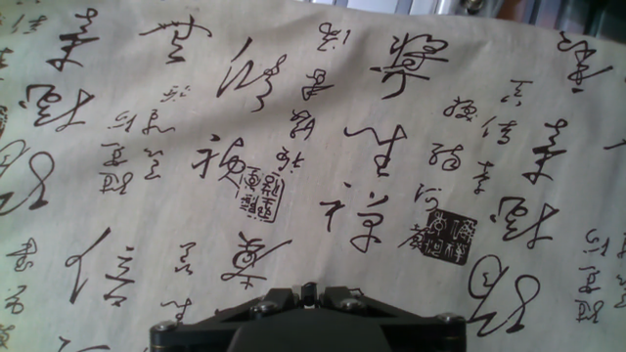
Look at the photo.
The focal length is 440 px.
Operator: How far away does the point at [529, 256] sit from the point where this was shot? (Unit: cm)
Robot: 28 centimeters
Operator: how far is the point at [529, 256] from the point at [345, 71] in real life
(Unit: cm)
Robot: 16 centimeters
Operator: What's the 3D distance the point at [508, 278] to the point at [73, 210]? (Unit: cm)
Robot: 28 centimeters
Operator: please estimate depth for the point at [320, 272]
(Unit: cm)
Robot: 28 centimeters
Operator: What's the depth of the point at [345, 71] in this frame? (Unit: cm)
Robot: 28 centimeters
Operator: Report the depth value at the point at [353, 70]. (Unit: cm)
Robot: 28 centimeters
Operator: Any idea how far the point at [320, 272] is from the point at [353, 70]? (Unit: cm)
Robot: 13 centimeters
